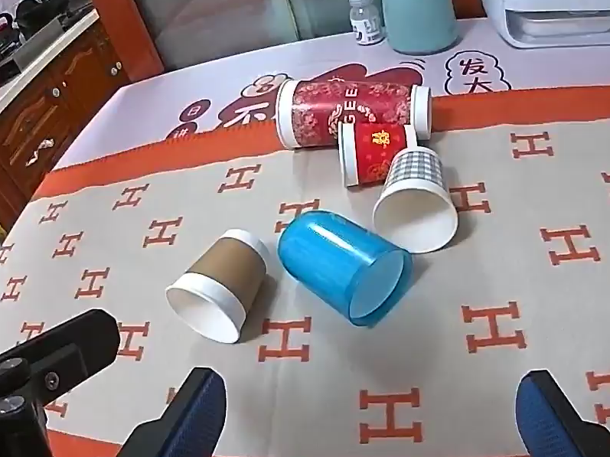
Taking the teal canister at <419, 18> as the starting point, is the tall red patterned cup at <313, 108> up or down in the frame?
down
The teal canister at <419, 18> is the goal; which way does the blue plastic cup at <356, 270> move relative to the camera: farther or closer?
farther
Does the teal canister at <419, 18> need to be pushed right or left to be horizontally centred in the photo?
left
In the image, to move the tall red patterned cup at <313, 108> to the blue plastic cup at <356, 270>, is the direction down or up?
down
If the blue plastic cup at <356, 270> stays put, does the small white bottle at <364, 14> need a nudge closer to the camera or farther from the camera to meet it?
closer
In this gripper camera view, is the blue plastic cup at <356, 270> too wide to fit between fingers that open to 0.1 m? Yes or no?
No
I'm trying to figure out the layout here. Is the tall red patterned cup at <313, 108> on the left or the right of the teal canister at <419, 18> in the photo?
left
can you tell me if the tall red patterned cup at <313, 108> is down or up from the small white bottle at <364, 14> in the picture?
down
